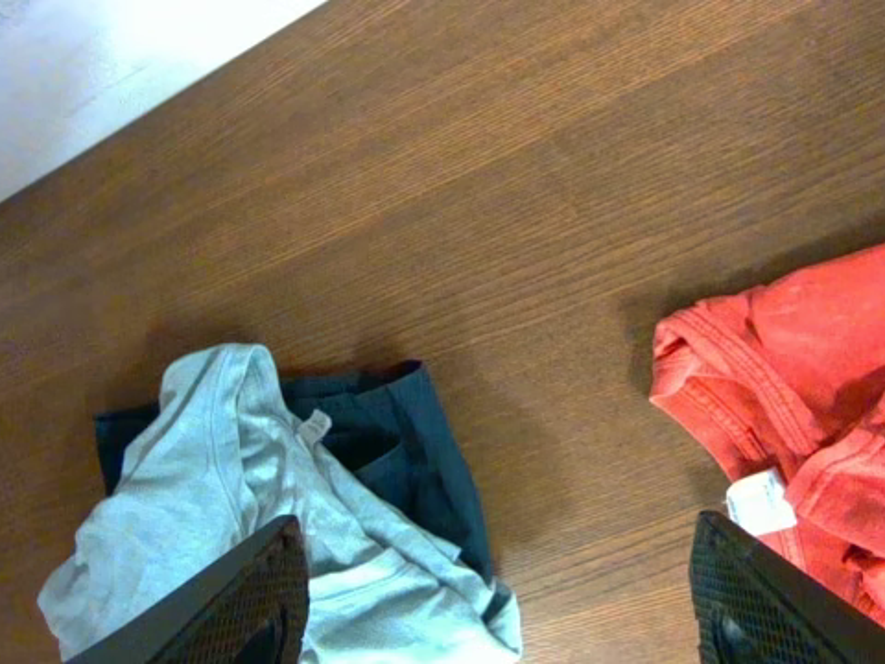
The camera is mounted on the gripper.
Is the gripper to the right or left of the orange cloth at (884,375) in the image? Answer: left
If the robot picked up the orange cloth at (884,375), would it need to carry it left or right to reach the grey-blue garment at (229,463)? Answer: left
